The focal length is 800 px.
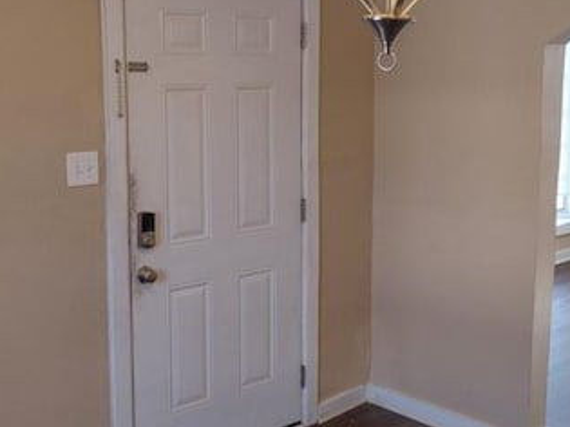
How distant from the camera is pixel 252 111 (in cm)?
334

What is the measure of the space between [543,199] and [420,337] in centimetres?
94

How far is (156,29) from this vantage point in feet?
9.86

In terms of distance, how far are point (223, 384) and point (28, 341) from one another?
2.95 feet

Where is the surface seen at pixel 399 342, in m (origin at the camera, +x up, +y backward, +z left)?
(-0.62, -3.89, -0.55)

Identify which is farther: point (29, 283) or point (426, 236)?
point (426, 236)

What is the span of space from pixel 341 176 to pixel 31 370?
1.59 m

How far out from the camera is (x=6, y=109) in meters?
2.70

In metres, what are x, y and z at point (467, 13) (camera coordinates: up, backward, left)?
(0.86, -3.40, -0.79)

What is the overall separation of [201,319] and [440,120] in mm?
1359

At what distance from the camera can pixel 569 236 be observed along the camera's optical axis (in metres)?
6.92

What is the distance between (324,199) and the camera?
3668mm

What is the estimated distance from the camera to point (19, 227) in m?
2.79

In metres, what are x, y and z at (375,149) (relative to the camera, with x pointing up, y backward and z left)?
(0.31, -3.84, -0.44)

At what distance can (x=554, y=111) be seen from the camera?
3.22 m

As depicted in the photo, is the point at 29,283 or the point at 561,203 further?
the point at 561,203

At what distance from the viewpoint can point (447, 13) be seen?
3.46 m

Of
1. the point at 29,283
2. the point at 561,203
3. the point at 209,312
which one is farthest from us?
the point at 561,203

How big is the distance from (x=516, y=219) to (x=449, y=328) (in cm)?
64

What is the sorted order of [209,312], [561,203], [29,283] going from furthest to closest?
1. [561,203]
2. [209,312]
3. [29,283]

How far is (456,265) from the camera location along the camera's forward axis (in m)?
3.58

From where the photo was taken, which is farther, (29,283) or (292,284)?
(292,284)

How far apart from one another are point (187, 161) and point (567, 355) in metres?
2.70
